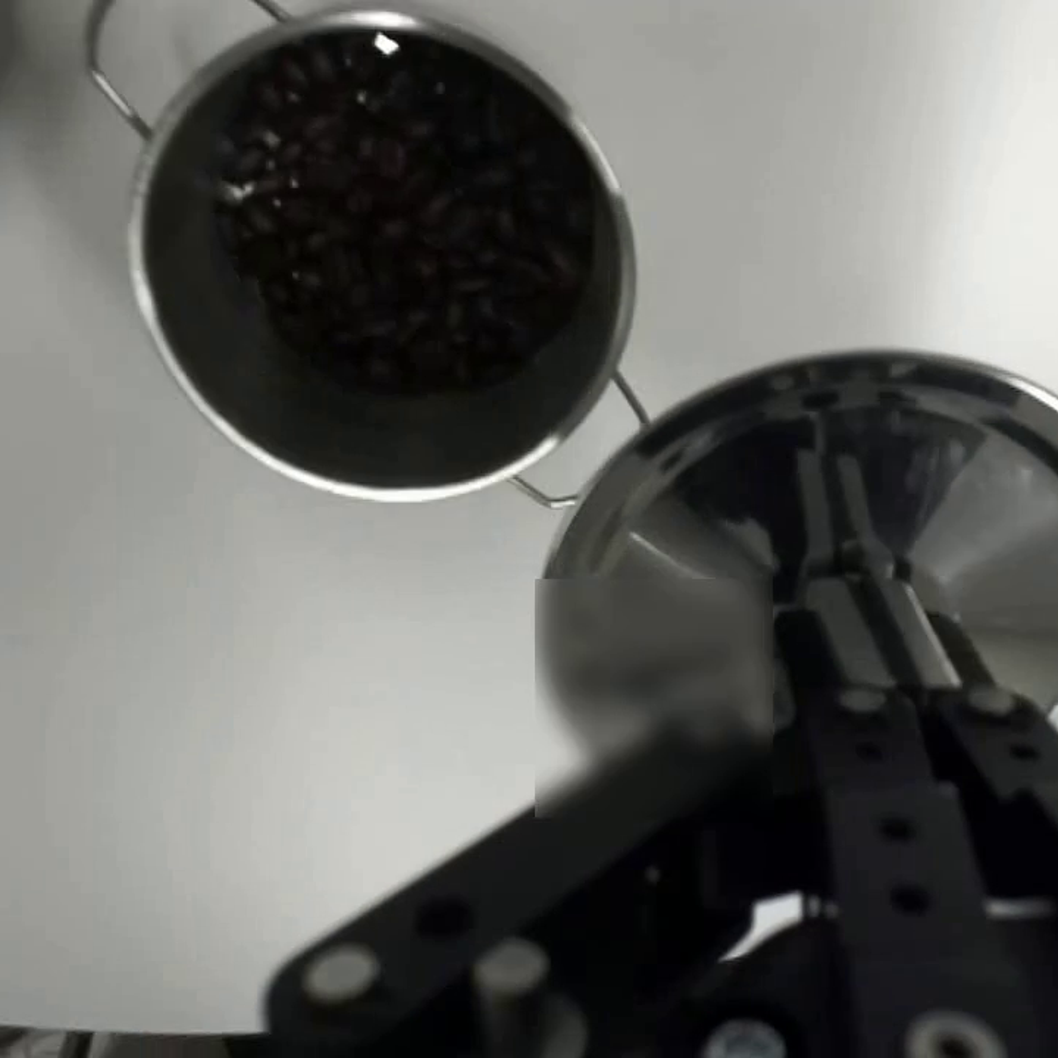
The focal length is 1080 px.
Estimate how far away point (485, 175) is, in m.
0.253
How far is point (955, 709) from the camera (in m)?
0.128
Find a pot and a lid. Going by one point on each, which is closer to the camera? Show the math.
Pot: at (306, 410), depth ≈ 25.1 cm
Lid: at (1011, 575), depth ≈ 18.0 cm
Comparison: 18.0 < 25.1
Closer: lid
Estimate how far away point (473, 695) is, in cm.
35.0
